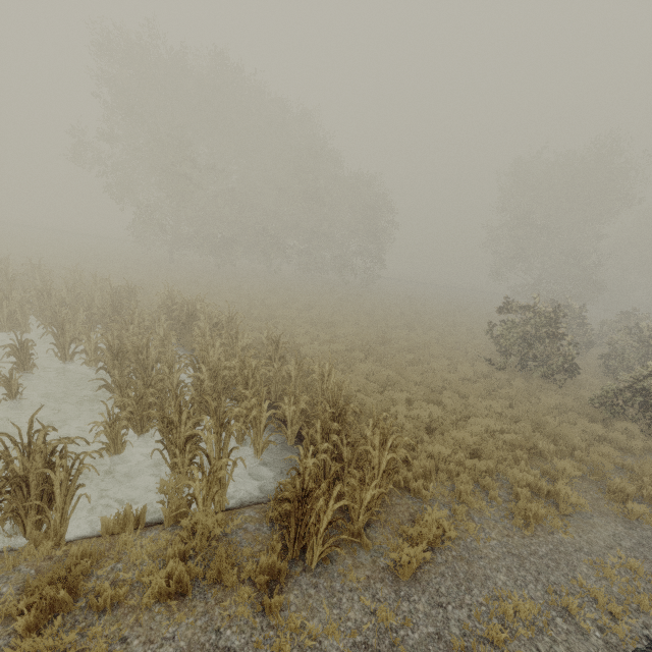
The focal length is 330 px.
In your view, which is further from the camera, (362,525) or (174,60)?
(174,60)

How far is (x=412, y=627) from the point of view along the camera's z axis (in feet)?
14.0

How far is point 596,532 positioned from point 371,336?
35.5ft

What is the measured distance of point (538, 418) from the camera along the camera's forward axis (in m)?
10.2

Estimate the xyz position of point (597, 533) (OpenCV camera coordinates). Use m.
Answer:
(5.33, 4.07, 6.39)

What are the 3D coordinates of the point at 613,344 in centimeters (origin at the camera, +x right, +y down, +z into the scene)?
(1560, 102, 1767)

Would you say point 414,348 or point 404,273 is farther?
point 404,273

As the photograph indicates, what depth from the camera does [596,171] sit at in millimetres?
29547

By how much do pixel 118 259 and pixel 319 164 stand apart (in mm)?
19762

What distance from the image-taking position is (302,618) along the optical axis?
13.4 feet

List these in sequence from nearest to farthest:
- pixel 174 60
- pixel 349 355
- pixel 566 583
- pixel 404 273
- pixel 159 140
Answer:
pixel 566 583 → pixel 349 355 → pixel 159 140 → pixel 174 60 → pixel 404 273

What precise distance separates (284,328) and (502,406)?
955cm

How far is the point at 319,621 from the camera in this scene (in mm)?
4137

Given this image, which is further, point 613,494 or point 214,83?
point 214,83

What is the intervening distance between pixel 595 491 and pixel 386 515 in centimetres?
553

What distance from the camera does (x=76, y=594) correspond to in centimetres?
398

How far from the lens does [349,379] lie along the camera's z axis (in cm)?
1159

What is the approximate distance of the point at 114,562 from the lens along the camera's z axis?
439 cm

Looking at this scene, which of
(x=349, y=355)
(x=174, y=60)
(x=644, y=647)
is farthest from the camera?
(x=174, y=60)

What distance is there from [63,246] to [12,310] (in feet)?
76.1

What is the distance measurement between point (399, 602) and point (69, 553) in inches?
175

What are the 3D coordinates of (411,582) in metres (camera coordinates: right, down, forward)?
(1.26, 3.80, 4.84)
